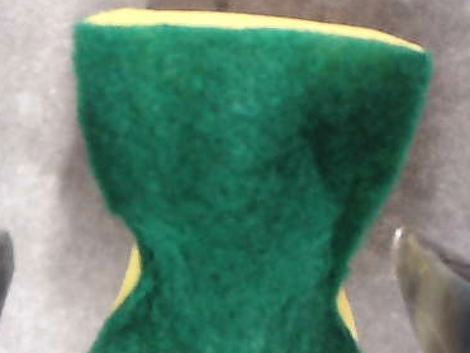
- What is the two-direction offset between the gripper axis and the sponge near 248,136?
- right 0.8 centimetres, then up 3.4 centimetres
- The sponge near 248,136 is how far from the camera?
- 10.5 centimetres
